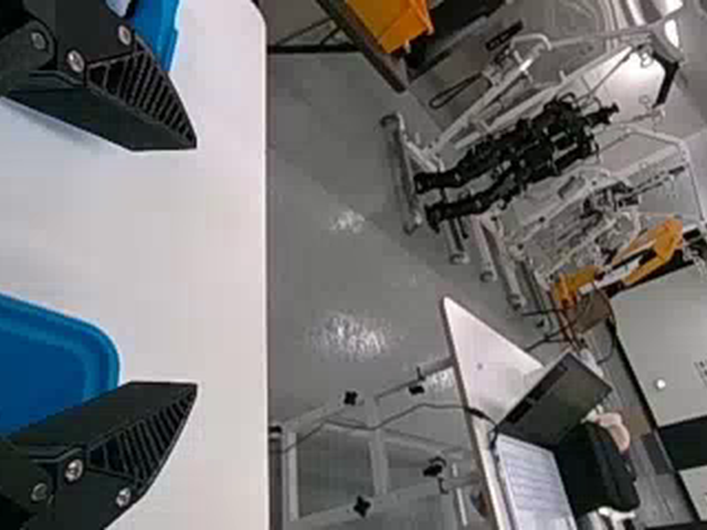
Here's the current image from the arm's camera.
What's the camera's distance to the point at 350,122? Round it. About 3.0 m
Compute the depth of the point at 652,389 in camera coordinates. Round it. About 7.5 m
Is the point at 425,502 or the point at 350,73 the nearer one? The point at 425,502
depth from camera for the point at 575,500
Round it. About 1.1 m
